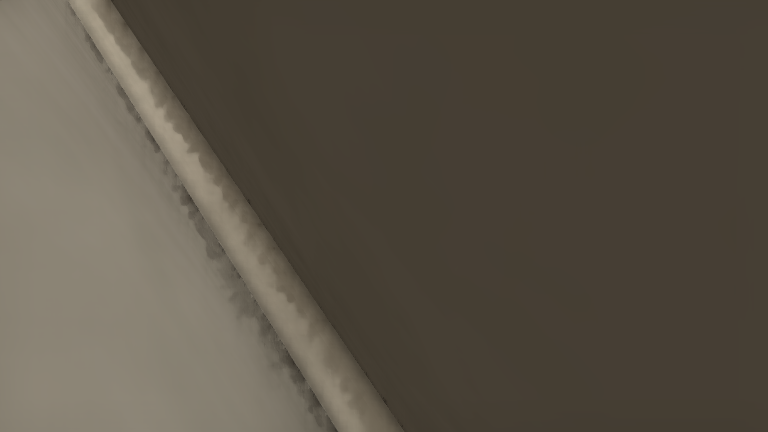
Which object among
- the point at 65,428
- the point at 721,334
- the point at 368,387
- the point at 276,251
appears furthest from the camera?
the point at 276,251

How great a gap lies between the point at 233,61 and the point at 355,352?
2.866 ft

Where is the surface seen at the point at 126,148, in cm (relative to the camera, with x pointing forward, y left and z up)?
(65.6, 40.7, 10.7)

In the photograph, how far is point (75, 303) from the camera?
185mm

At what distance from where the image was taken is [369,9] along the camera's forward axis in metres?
0.141

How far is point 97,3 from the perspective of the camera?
1782mm

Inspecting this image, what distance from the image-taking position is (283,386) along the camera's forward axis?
668 millimetres

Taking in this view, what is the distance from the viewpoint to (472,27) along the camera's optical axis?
4.15 inches

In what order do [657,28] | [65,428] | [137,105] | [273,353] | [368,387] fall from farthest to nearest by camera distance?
1. [137,105]
2. [368,387]
3. [273,353]
4. [65,428]
5. [657,28]

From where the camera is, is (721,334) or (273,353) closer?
(721,334)

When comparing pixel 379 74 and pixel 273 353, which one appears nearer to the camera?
pixel 379 74

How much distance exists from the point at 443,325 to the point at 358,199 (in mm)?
100

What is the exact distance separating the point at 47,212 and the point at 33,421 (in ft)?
0.455

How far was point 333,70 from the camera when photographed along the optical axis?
0.194 metres

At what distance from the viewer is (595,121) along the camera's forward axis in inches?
3.55

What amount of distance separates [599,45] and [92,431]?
0.186m

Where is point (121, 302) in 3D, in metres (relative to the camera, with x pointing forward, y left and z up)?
(0.237, 0.150, -0.049)

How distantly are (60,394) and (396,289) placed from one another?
223 millimetres

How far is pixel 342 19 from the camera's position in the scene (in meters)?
0.160

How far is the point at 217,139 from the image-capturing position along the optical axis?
3.423 feet

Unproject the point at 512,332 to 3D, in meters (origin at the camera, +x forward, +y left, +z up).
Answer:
(0.187, -0.058, -0.053)

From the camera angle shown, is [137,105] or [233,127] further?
[137,105]

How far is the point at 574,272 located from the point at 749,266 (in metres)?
0.048
